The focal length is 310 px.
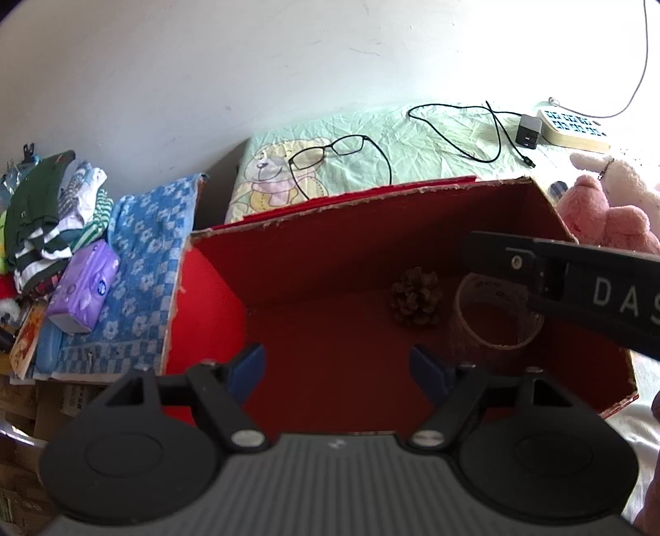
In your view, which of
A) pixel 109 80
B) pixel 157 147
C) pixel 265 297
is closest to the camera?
pixel 265 297

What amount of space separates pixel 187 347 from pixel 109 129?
633 mm

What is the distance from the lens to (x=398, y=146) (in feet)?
1.56

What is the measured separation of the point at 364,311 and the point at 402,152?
28.8cm

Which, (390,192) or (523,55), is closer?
(390,192)

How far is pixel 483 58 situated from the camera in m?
0.47

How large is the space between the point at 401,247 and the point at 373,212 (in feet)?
0.18

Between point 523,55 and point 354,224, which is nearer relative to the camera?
point 354,224

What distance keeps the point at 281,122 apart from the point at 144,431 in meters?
0.63

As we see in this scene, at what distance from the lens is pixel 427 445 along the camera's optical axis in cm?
5.7

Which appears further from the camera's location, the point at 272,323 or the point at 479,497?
the point at 272,323

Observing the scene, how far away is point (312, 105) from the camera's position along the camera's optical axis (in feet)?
1.81

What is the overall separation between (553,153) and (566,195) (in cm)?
27.0

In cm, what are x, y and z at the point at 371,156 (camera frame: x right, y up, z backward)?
(4.9, 18.8, -46.8)

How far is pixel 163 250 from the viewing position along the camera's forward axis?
447 mm

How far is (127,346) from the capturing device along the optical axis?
0.36 meters

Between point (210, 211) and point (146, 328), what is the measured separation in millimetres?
456

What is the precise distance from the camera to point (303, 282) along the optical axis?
30.3 cm

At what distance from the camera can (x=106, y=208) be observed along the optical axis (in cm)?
52.1

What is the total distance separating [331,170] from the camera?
1.504ft

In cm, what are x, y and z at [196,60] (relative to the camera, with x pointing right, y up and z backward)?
(-27.0, 40.2, -42.7)

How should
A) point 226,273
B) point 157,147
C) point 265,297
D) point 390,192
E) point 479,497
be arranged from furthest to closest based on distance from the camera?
point 157,147, point 265,297, point 226,273, point 390,192, point 479,497

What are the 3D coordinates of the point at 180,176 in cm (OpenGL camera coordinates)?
(-38.5, 23.5, -64.2)
